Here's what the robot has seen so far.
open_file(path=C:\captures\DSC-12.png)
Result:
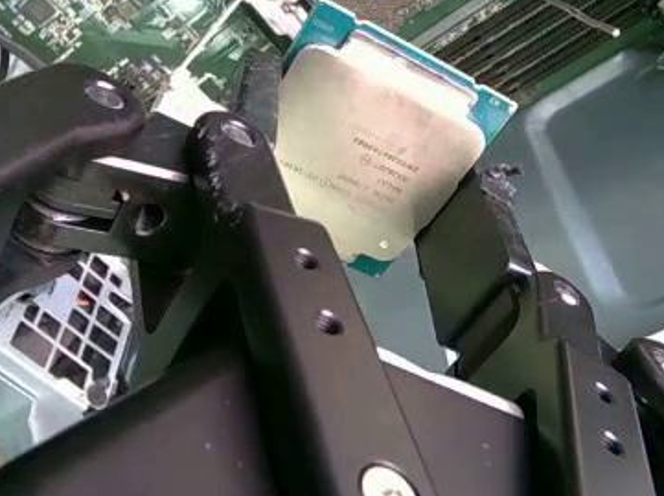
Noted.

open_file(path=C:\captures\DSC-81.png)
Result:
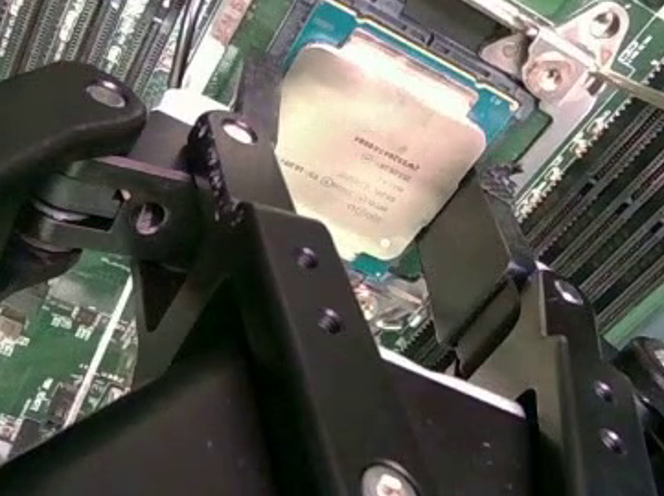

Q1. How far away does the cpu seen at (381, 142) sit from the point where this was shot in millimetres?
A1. 144

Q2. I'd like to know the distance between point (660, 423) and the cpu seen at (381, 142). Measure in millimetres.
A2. 69

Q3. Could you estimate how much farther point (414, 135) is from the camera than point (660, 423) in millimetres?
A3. 35

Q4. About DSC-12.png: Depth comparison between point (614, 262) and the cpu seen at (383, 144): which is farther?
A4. point (614, 262)

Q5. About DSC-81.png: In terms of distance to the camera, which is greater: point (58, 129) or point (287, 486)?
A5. point (58, 129)

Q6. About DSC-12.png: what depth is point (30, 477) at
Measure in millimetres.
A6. 58

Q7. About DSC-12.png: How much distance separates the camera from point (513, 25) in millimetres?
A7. 295

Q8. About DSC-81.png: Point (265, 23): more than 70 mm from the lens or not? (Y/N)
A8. Y

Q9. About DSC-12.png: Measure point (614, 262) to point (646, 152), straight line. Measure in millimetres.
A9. 53

